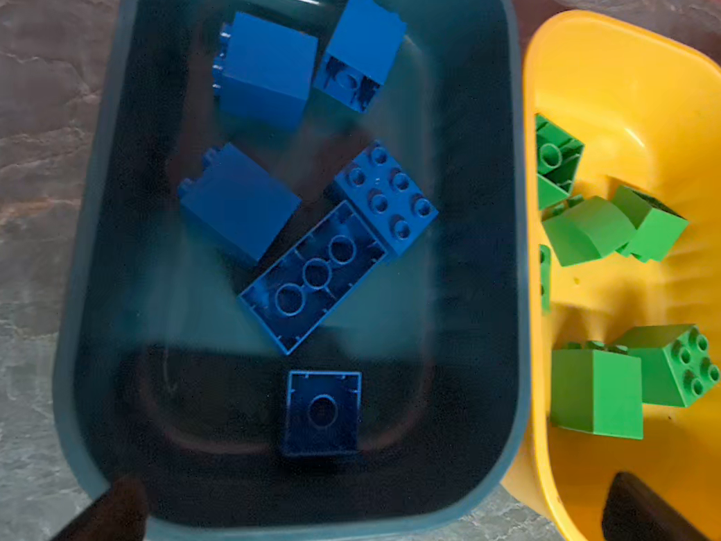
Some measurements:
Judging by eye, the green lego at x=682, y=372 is 0.248 meters from the camera.
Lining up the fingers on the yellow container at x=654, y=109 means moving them 0.184 meters right and 0.020 meters up.
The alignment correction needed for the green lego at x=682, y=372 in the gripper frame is 0.166 meters right and 0.085 meters down.
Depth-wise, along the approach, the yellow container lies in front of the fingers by 0.240 meters.
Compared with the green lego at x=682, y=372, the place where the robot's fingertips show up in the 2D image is lower.
